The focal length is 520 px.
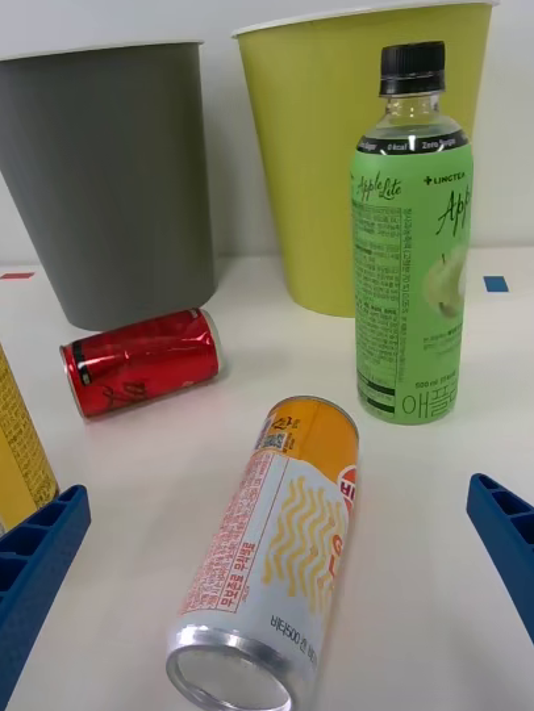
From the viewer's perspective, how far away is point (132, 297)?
1.550 ft

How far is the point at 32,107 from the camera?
14.75 inches

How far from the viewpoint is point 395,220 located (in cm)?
25.6

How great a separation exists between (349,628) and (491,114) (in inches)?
19.37

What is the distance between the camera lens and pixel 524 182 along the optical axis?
1.732 feet

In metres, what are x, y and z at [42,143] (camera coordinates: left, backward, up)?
(0.171, -0.392, 0.162)

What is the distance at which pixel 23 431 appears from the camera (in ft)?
0.782

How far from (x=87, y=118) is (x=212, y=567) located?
338 mm

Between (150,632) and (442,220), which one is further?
(442,220)

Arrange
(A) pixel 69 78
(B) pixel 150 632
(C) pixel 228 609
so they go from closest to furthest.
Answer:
1. (C) pixel 228 609
2. (B) pixel 150 632
3. (A) pixel 69 78

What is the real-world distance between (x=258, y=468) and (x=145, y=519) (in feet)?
0.288

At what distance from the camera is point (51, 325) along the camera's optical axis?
515mm

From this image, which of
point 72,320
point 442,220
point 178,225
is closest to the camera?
point 442,220

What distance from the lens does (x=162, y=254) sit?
18.21 inches

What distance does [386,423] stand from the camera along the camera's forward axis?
1.061 feet

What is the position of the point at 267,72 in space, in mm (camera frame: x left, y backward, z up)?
(0, -375, 209)

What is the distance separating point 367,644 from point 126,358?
22.4 centimetres

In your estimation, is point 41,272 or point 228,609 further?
point 41,272

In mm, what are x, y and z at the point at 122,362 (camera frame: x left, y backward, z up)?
(95, -345, -4)

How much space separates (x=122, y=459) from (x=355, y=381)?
16.6 cm

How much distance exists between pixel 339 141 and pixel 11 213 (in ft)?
1.595

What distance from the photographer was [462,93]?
0.375m

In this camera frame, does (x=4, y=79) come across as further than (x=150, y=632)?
Yes
